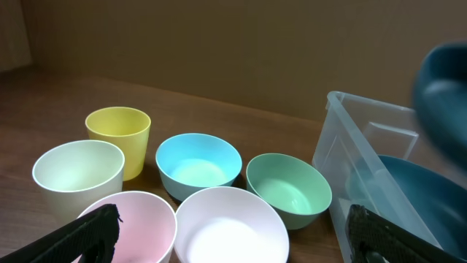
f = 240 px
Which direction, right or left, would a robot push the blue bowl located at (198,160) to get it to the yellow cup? Left.
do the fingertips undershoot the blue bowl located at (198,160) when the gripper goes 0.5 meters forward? No.
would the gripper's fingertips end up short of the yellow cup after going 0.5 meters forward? No.
